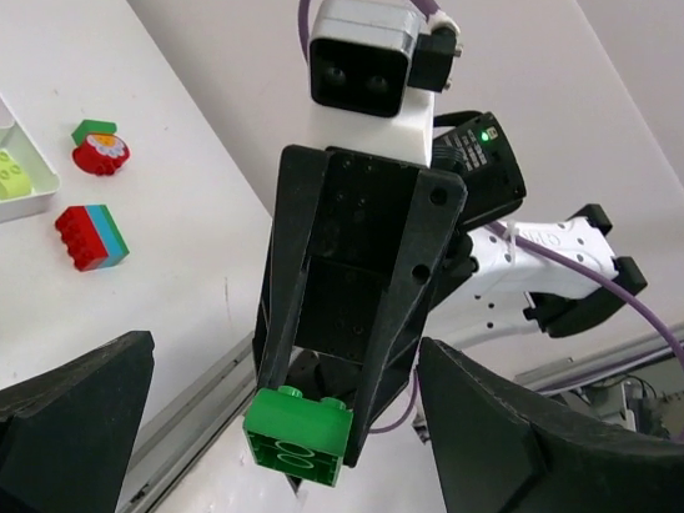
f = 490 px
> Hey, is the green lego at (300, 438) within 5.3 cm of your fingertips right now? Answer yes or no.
yes
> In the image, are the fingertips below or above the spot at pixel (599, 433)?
above
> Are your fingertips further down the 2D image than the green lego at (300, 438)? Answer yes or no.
no
